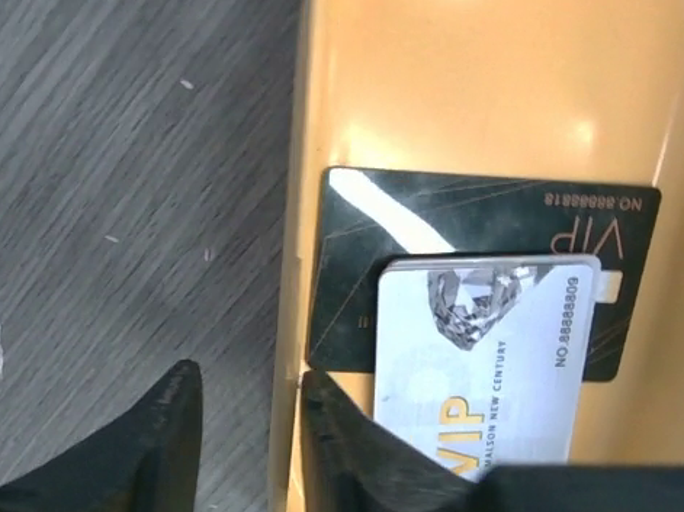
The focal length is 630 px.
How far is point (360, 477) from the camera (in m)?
0.08
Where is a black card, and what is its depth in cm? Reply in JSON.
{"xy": [397, 212], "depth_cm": 15.3}
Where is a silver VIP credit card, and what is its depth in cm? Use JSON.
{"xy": [482, 318], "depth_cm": 15.7}
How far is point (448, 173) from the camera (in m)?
0.15
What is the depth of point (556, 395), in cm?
16.6
